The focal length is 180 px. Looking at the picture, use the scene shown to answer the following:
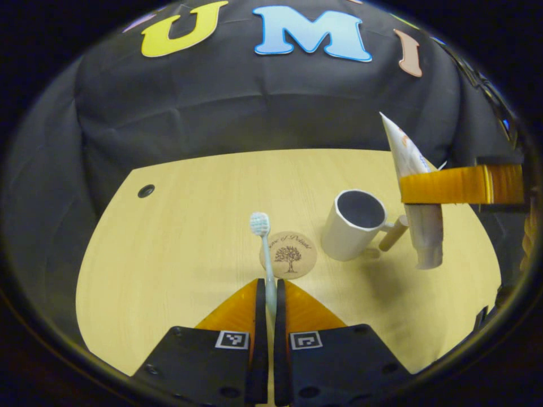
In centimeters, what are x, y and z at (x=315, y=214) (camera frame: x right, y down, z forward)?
(8.6, 2.4, 34.2)

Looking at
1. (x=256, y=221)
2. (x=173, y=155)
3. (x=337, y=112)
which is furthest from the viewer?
(x=173, y=155)

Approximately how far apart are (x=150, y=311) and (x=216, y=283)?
5.28 inches

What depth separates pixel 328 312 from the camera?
0.088 m

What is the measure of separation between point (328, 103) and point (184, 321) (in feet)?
2.477

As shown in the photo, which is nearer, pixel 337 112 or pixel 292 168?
pixel 292 168

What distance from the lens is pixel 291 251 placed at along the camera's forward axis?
0.276m

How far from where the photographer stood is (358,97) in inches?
19.14

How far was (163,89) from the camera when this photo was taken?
1.406ft

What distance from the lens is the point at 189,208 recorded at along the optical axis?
35.2 cm

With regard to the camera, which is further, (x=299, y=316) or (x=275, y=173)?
(x=275, y=173)

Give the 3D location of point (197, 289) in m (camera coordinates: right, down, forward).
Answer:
(-0.113, 0.148, 0.227)

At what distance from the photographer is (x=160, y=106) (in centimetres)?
47.7

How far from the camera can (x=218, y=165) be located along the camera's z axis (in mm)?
477

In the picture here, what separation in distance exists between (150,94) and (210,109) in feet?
0.885

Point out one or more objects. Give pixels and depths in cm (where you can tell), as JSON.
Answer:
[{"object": "wooden table", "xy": [180, 238], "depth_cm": 29.6}, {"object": "pale blue toothbrush", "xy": [261, 226], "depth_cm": 15.0}, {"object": "white cup", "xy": [353, 225]}, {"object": "tube", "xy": [421, 232]}, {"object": "round cork coaster", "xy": [289, 255], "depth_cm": 27.1}]

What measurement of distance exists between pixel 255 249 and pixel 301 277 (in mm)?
91

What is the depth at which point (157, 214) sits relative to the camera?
1.110ft
